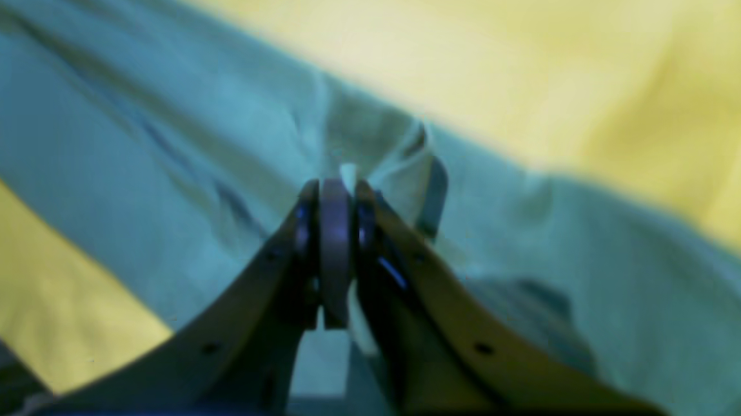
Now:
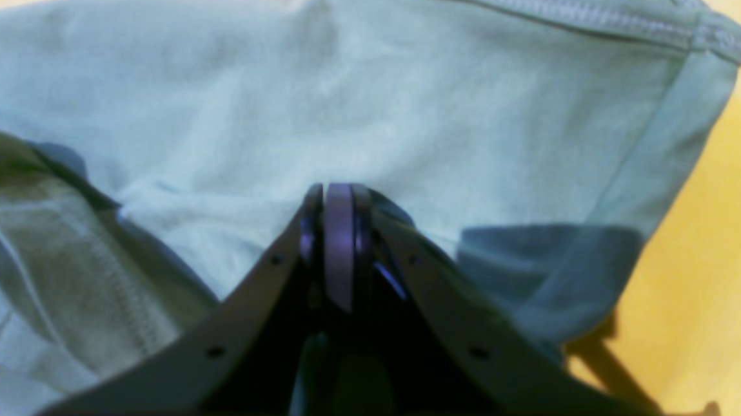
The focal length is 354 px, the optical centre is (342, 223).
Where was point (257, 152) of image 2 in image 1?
hidden
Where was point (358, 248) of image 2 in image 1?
moved
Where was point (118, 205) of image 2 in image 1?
hidden
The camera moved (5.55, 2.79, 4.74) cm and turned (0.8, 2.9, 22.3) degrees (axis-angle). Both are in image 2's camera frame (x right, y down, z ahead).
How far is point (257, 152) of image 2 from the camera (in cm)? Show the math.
Same point in image 1: hidden, so can't triangulate
Depth ≈ 12.8 cm
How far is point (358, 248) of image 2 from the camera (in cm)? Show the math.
Same point in image 1: it moved, so can't triangulate
Depth ≈ 8.9 cm
